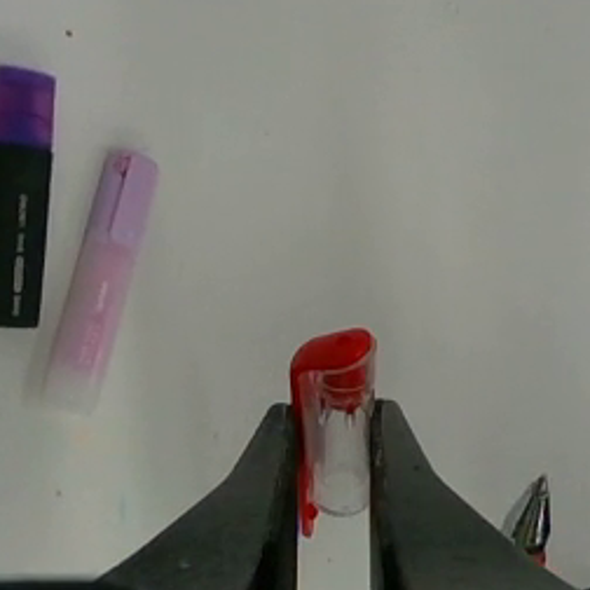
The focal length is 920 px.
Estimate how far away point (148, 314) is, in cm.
41.7
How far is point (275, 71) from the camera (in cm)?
48.1
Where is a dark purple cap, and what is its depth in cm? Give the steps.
Pixel: (24, 94)
Edges: (18, 143), (25, 69)
Span in the image = √((25 − 18)² + (143 − 69)²) = 74 px
Actual span ≈ 3.1 cm
Distance from the camera = focal length × actual span ÷ span in the image = 920 × 3.1 ÷ 74 = 38.5 cm
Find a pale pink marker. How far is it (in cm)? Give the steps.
Pixel: (127, 186)
Edges: (66, 409), (136, 153)
Span in the image = √((136 − 66)² + (409 − 153)²) = 265 px
Actual span ≈ 11.3 cm
Distance from the camera = focal length × actual span ÷ span in the image = 920 × 11.3 ÷ 265 = 39.2 cm
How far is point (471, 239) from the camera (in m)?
0.584
